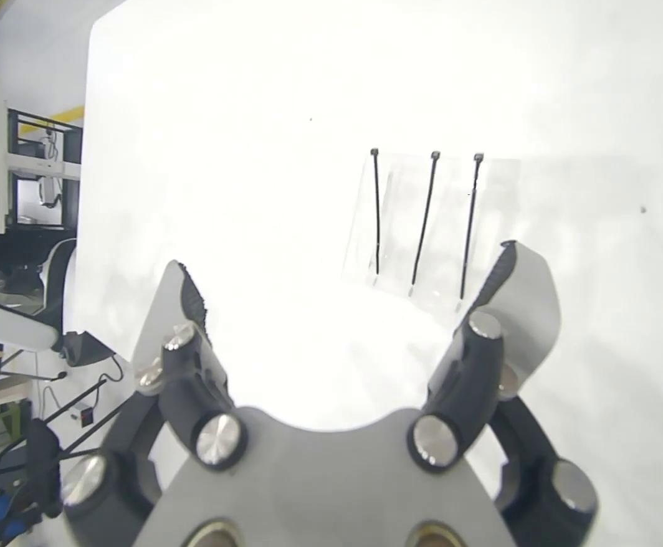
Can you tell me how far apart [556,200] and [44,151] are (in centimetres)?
334.3

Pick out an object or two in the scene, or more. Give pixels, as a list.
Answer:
- clear plastic sheet (498, 184)

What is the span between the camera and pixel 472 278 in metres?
0.20

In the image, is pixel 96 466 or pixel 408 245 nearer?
pixel 96 466

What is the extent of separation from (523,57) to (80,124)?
2929 millimetres

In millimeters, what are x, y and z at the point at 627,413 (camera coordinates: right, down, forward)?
(166, 77, 161)

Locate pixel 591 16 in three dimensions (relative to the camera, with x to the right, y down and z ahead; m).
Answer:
(0.153, -0.151, 0.147)

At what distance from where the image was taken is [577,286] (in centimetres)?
16.7

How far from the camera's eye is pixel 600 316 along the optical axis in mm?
163

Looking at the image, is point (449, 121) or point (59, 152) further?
point (59, 152)

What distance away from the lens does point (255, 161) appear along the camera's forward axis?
0.977 ft

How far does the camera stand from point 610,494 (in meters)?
0.17

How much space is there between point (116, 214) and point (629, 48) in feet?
2.06

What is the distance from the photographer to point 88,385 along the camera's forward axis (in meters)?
2.45

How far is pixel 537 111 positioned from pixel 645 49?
5.3cm

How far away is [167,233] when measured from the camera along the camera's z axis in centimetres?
39.7

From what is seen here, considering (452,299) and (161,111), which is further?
(161,111)

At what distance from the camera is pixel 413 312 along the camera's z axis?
222 millimetres
